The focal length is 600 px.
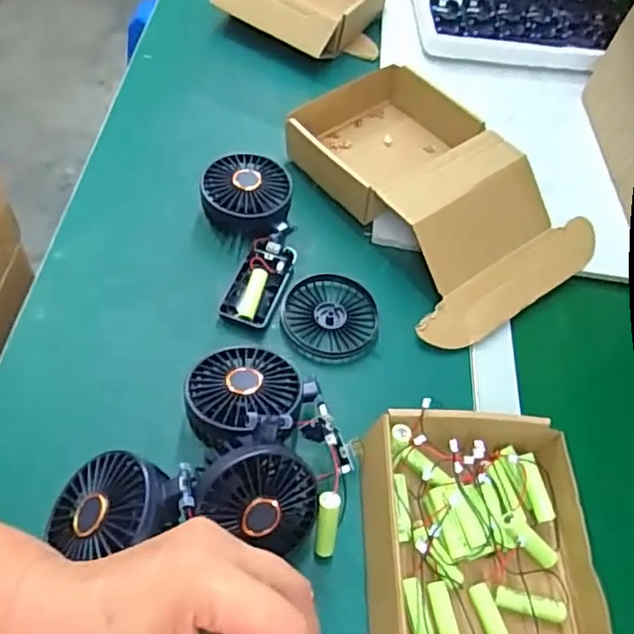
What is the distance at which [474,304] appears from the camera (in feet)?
1.834

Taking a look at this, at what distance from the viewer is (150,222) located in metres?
0.591

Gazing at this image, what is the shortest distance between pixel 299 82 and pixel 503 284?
1.152 feet

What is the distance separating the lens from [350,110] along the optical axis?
67.6 cm

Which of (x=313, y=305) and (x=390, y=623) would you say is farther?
(x=313, y=305)

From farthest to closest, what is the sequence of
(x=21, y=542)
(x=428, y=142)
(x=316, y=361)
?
1. (x=428, y=142)
2. (x=316, y=361)
3. (x=21, y=542)

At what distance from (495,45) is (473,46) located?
28mm

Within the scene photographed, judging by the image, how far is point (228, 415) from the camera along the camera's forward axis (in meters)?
0.439

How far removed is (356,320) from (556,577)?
255 millimetres

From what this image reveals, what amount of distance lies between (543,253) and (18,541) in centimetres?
51.8

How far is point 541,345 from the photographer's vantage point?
692 millimetres

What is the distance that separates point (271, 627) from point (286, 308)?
0.350 metres

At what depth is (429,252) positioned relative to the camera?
56.0 cm

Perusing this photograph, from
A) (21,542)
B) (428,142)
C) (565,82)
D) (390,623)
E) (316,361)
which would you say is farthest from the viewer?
(565,82)

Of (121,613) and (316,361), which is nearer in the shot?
(121,613)

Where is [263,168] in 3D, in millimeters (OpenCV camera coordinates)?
(-52, -146, 592)

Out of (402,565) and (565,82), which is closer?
(402,565)

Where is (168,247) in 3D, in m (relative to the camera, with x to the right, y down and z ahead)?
(-0.143, -0.067, 0.579)

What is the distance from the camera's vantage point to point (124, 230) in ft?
1.923

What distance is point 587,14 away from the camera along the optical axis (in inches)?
32.73

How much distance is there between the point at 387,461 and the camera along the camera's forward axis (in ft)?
1.433

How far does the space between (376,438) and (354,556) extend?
8.6 cm

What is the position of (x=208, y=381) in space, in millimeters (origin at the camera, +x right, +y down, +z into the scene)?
(-82, 49, 453)
